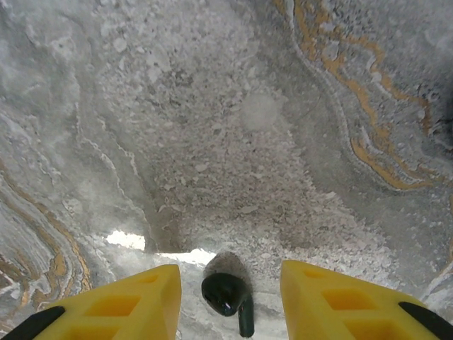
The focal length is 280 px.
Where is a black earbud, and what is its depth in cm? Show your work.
Pixel: (225, 292)
Edge pixels: (221, 314), (247, 287)
Size in pixels = √((247 - 221)² + (314 - 287)²) = 37 px
True size ≈ 1.4 cm
Distance from the camera = focal length × true size / size in pixels = 280 × 1.4 / 37 = 10.6 cm
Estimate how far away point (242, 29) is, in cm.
8.3
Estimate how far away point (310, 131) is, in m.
0.092
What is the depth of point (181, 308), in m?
0.112
